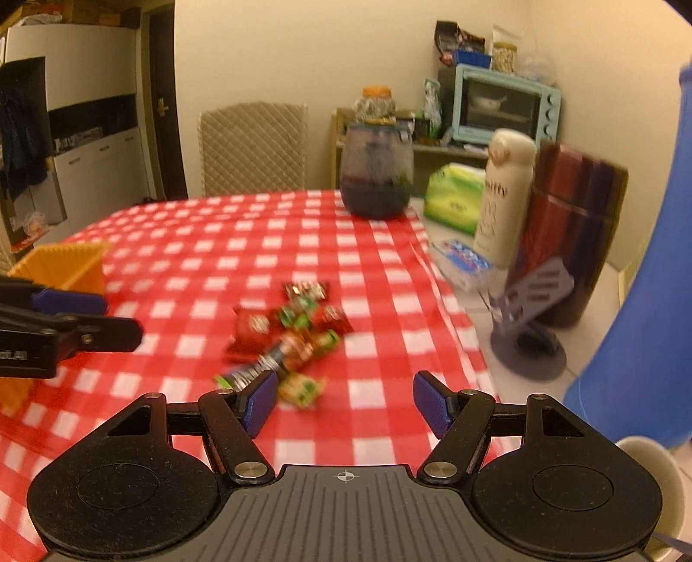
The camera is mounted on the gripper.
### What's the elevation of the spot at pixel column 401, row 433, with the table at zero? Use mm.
0

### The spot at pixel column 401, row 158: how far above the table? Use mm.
108

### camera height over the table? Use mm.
209

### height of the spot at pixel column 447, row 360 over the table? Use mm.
0

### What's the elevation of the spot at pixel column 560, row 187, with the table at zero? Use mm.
148

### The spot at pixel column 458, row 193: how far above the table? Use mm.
56

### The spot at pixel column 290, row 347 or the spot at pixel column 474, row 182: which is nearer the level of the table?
spot at pixel column 290, row 347

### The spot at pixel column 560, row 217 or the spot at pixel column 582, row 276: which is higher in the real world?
spot at pixel column 560, row 217

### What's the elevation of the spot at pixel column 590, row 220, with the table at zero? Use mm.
129

